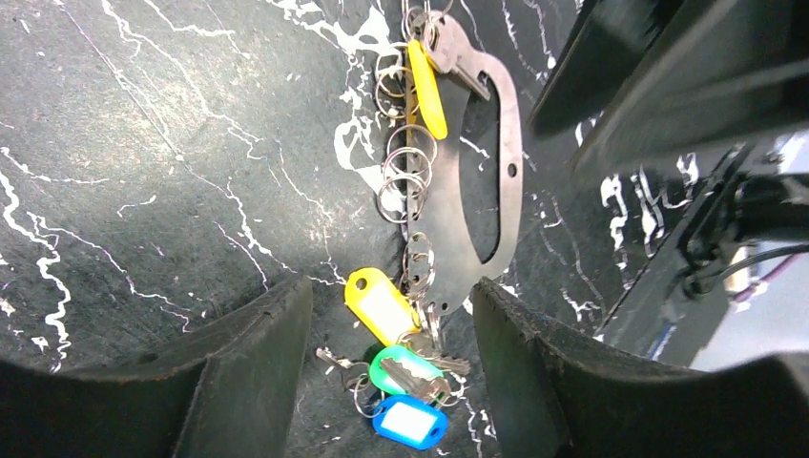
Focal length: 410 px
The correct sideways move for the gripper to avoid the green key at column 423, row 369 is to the left.
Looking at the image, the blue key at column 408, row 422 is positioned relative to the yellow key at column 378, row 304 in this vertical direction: down.
